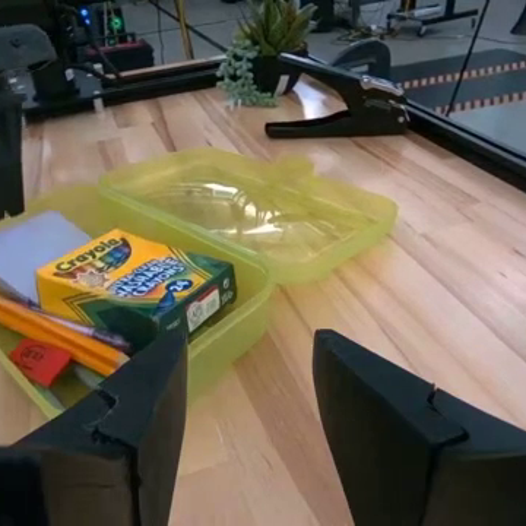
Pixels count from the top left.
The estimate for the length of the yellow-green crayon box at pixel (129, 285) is 10.9 centimetres.
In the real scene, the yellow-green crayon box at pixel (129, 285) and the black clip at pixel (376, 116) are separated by 33.4 centimetres, point to point.
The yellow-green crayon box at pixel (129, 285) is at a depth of 27.3 centimetres.
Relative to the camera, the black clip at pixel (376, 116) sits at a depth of 47.3 centimetres.
